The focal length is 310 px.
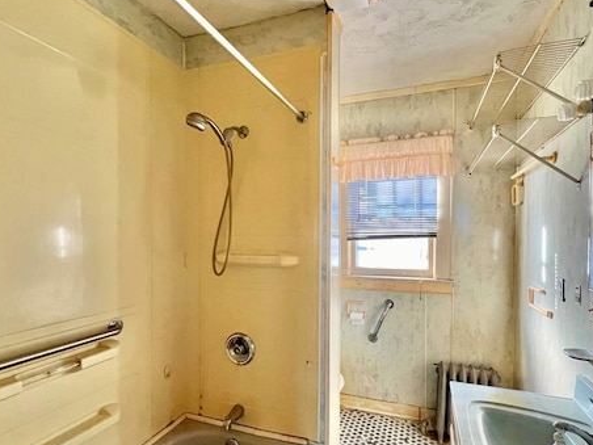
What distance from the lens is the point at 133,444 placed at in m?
1.40

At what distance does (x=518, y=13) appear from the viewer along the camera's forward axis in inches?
64.9

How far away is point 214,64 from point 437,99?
166 centimetres

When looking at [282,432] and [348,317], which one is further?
[348,317]

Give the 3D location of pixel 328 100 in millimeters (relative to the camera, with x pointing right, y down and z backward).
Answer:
(161, -581, -1565)

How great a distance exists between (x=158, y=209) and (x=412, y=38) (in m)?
1.72

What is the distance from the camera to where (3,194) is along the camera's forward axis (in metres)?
1.02

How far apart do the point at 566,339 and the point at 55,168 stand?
7.18ft

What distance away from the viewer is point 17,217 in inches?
41.5

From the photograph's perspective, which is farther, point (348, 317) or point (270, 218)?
point (348, 317)

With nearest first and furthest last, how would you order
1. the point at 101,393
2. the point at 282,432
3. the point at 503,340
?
the point at 101,393
the point at 282,432
the point at 503,340

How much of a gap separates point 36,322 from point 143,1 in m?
1.49

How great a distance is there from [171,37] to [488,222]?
7.70 feet

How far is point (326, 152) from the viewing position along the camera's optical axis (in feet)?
5.10

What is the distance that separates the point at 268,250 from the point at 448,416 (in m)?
1.83

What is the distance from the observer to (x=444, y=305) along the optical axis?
231 cm

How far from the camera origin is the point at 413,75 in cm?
231

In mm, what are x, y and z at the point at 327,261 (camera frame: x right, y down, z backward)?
(155, 200, -1518)

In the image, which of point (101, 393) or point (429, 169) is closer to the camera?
point (101, 393)

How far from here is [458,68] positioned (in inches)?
87.2

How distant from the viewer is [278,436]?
1520mm

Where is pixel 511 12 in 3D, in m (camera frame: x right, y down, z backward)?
(1.09, -1.05, -1.64)

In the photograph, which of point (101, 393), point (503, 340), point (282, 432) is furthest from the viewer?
point (503, 340)
